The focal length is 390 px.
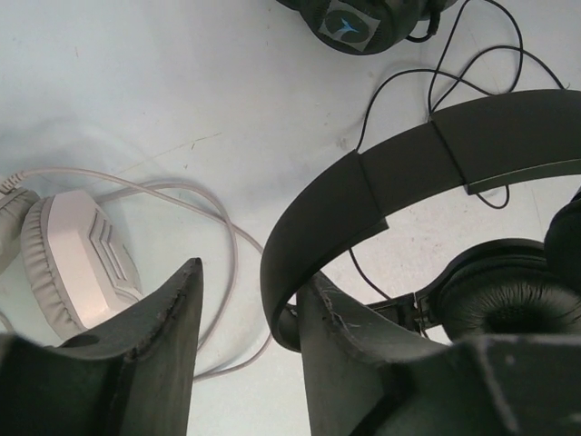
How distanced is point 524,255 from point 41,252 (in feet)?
0.879

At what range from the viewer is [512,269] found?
184 mm

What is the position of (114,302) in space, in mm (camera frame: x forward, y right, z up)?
(254, -119, -57)

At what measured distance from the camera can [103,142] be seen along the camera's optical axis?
32.8cm

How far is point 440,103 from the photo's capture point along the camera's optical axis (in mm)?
390

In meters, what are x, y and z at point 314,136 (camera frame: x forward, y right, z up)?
(0.366, 0.021, 0.075)

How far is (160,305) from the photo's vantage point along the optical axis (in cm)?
9.3

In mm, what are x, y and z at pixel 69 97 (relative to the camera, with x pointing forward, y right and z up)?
(321, -192, 104)

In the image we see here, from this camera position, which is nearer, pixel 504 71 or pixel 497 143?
pixel 497 143

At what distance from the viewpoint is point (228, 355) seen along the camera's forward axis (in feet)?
1.169

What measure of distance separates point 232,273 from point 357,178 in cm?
26.6

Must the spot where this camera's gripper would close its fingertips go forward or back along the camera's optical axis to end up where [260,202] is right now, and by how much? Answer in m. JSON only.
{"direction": "forward", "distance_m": 0.209}

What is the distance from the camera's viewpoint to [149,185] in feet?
1.104

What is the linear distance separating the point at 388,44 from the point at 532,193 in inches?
8.68

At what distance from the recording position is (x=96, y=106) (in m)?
0.325

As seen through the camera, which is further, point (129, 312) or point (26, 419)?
point (129, 312)

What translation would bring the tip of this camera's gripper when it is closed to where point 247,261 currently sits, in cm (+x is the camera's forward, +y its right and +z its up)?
(20.8, -2.4, -2.1)

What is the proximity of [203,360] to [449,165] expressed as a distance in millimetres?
316

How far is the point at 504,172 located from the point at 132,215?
30.7 cm

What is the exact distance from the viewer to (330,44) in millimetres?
342

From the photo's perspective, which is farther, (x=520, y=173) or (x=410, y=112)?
(x=410, y=112)

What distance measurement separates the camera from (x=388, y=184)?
0.328 ft

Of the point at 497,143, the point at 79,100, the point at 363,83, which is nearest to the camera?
the point at 497,143

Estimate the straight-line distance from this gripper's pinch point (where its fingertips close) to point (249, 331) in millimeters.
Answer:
229

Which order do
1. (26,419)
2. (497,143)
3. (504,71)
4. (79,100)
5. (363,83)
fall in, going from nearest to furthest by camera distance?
(26,419) → (497,143) → (79,100) → (363,83) → (504,71)

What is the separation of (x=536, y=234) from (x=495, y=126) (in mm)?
377

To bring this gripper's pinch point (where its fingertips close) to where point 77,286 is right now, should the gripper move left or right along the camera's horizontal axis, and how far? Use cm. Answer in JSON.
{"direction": "left", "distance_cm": 12.1}
